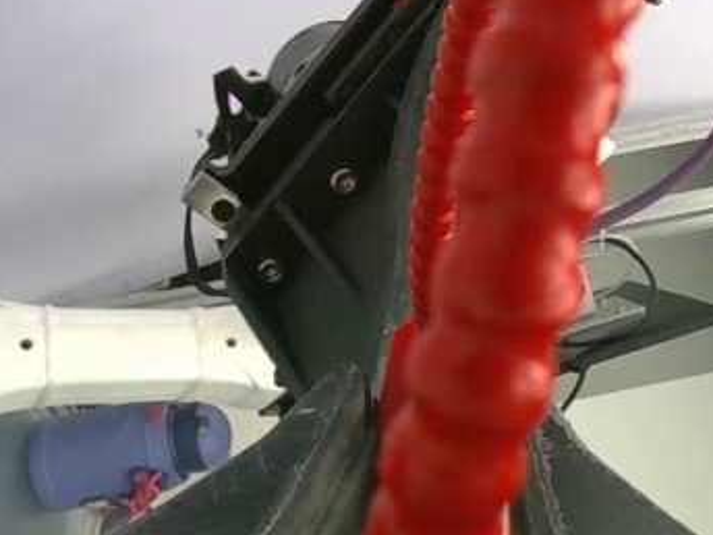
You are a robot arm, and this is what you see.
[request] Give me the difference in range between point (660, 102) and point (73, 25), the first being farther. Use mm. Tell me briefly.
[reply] Just about 183 mm.
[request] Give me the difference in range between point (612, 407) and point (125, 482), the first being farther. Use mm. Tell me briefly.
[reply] Just about 2209 mm.
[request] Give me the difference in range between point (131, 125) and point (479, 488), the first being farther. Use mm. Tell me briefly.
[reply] Just about 760 mm.
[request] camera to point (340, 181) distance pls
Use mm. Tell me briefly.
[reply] Depth: 231 mm.
